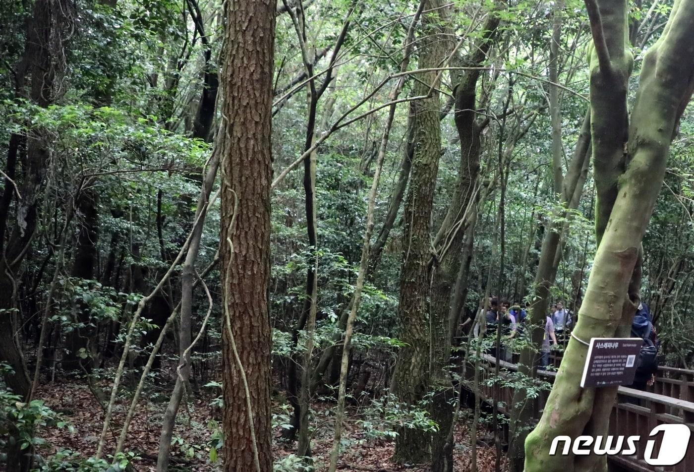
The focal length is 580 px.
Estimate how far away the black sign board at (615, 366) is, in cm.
328.1
